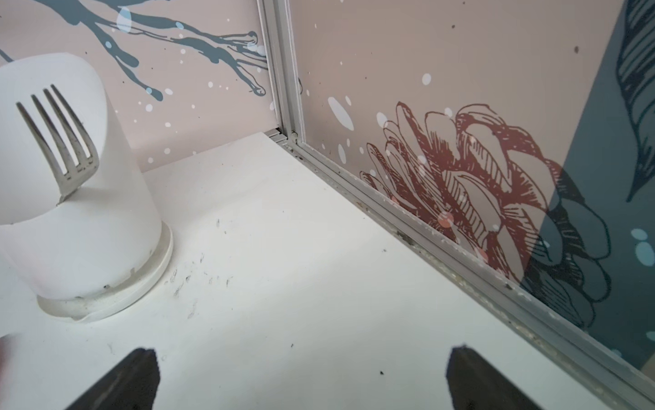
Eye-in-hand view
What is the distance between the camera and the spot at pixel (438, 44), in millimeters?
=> About 294 mm from the camera.
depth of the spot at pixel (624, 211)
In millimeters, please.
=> 233 mm or so.
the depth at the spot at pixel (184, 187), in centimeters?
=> I'd say 40.2 cm.
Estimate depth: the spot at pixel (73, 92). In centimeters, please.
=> Its depth is about 24.3 cm.
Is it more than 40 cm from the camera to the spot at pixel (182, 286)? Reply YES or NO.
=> NO
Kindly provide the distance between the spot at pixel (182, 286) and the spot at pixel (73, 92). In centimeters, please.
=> About 18.6 cm apart.
